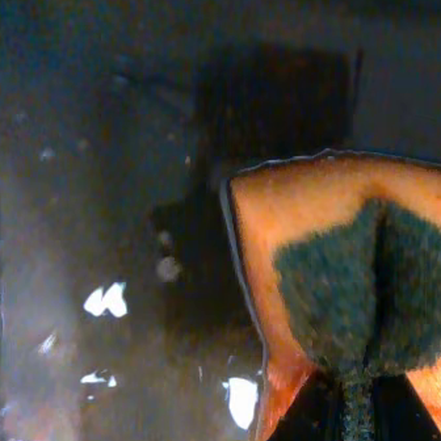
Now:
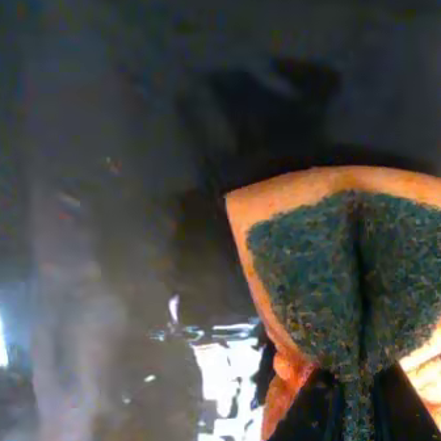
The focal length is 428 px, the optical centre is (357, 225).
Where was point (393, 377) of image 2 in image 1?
on the gripper
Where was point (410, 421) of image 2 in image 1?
on the gripper
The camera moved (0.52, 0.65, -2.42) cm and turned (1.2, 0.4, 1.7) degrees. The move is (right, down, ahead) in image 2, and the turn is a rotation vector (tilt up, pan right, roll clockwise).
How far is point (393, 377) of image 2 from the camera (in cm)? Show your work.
Same point in image 1: it moves with the camera, so can't triangulate
Estimated depth ≈ 7.9 cm
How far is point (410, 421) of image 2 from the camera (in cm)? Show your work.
Same point in image 1: it moves with the camera, so can't triangulate
Estimated depth ≈ 6.4 cm
